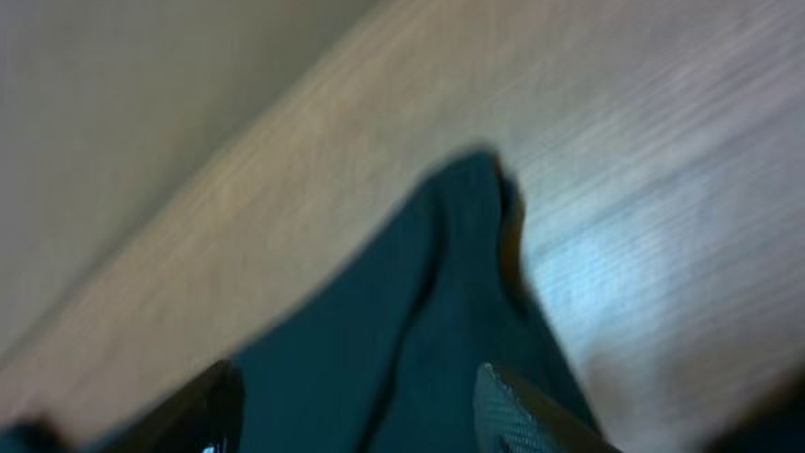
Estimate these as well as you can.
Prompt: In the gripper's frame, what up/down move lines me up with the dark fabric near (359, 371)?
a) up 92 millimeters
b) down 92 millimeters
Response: b

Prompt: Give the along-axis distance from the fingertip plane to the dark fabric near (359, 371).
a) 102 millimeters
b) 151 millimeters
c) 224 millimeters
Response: a

